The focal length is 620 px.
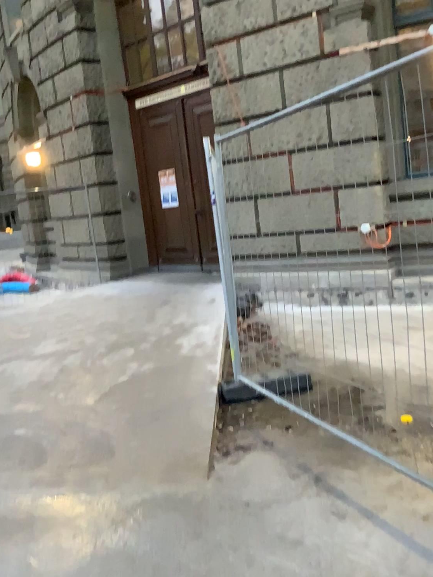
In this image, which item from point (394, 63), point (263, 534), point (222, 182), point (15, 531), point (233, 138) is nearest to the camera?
point (394, 63)

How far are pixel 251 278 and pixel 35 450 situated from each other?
1.77 metres

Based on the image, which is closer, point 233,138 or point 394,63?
point 394,63

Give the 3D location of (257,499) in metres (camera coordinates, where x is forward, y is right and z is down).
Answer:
(3.08, 0.20, 1.03)

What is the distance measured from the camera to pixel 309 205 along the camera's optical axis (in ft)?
11.1

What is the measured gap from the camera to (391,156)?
2617 mm

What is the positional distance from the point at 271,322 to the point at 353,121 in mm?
1543

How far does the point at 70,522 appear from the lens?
304cm

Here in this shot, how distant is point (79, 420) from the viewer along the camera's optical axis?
440 cm

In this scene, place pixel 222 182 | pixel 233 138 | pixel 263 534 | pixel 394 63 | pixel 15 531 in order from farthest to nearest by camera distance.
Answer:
pixel 222 182, pixel 233 138, pixel 15 531, pixel 263 534, pixel 394 63

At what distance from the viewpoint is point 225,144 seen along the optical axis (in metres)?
4.20

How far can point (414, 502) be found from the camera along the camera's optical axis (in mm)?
2897

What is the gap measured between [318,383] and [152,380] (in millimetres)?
1802

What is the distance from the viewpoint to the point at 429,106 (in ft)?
7.69

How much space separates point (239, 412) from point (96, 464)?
1150mm

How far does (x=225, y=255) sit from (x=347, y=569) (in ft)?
8.35

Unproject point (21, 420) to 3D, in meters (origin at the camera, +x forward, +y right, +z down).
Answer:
(4.53, -1.40, 0.95)

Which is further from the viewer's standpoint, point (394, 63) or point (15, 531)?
point (15, 531)

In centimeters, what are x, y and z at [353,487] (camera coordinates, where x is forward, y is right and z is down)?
(311, 68, 99)

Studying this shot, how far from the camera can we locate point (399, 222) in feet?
8.60

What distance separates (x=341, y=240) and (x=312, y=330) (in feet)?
2.16

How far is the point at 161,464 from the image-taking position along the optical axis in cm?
360
